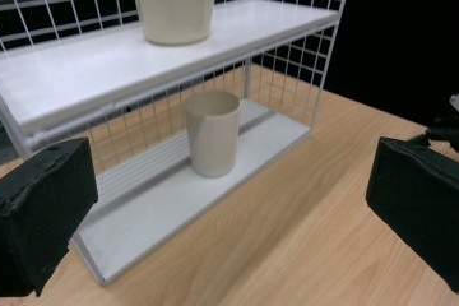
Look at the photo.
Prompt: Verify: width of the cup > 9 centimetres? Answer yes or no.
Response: No.

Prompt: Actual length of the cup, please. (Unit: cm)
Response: Roughly 11.7 centimetres.

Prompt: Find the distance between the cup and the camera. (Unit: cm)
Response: Roughly 33.6 centimetres.

